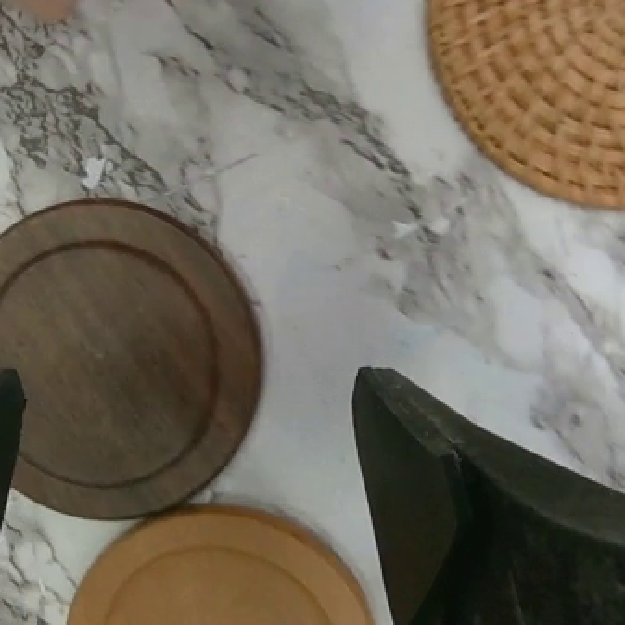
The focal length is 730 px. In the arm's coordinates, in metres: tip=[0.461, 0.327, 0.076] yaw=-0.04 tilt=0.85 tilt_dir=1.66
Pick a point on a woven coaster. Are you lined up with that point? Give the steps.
Woven coaster: at (618, 8)
Going straight down, the gripper lands at: (218, 349)
Gap right in the picture ≈ 0.101 m
Gap up in the picture ≈ 0.086 m
Picture right, in the arm's axes = (cos(yaw), sin(yaw)) = (cos(-0.04), sin(-0.04)) = (0.999, -0.040)
Picture up, in the arm's axes = (-sin(yaw), cos(yaw)) = (0.040, 0.999)
Move = gap right * picture right + gap up * picture up = 0.101 * (0.999, -0.040) + 0.086 * (0.040, 0.999) = (0.104, 0.082) m
Goal = tip + move = (0.461, 0.327) + (0.104, 0.082) = (0.565, 0.409) m
Length of the move = sqrt(0.104^2 + 0.082^2) = 0.132 m
Lined up (within 0.02 m)? 0.132 >= 0.02, so no
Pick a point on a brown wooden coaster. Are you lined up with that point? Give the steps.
Brown wooden coaster: at (125, 323)
Going straight down, the gripper lands at: (218, 349)
Gap right in the picture ≈ -0.025 m
Gap up in the picture ≈ 0.007 m
Picture right, in the arm's axes = (cos(yaw), sin(yaw)) = (cos(-0.04), sin(-0.04)) = (0.999, -0.040)
Picture up, in the arm's axes = (-sin(yaw), cos(yaw)) = (0.040, 0.999)
Move = gap right * picture right + gap up * picture up = -0.025 * (0.999, -0.040) + 0.007 * (0.040, 0.999) = (-0.025, 0.008) m
Goal = tip + move = (0.461, 0.327) + (-0.025, 0.008) = (0.436, 0.335) m
Length of the move = sqrt((-0.025)^2 + 0.008^2) = 0.026 m
Lined up (within 0.02 m)? 0.026 >= 0.02, so no
